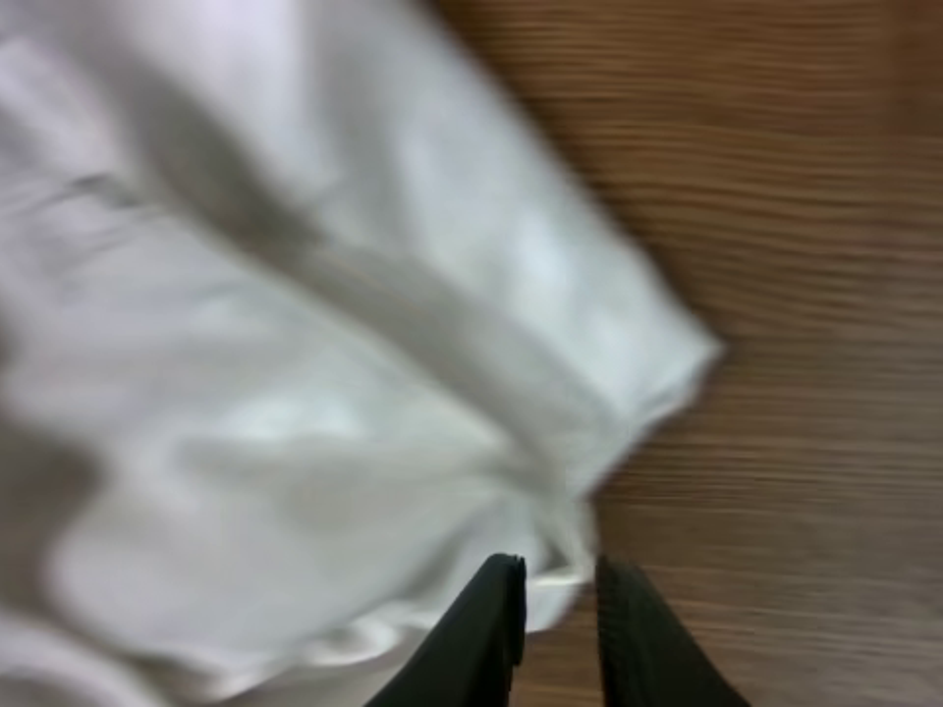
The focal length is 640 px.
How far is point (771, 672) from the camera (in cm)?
15.7
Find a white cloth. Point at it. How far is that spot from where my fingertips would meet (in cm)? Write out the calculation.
Where the fingertips would meet: at (558, 585), depth ≈ 9.5 cm
White cloth: at (350, 344), depth ≈ 14.9 cm
Ahead = object depth − fingertip depth = 14.9 − 9.5 = 5.4 cm
Right of the fingertips ≈ -4.9 cm
Down from the fingertips ≈ -3.6 cm
Straight-line distance = √(ahead² + right² + down²) = √(5.4² + (-4.9)² + (-3.6)²) = 8.1 cm
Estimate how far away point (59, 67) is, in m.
0.151
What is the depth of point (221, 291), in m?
0.152
